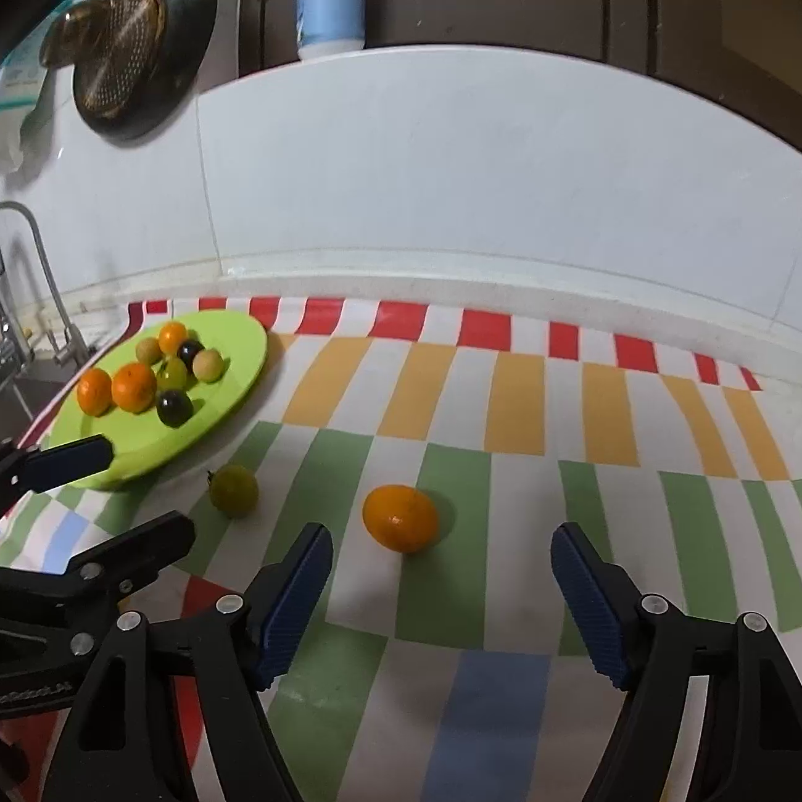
**Quick one: is the orange at (401,517) under 6 centimetres wide? Yes or no?**
Yes.

**I want the one farther from the camera, the green fruit at (234,489) or the green plate at (239,364).**
The green plate.

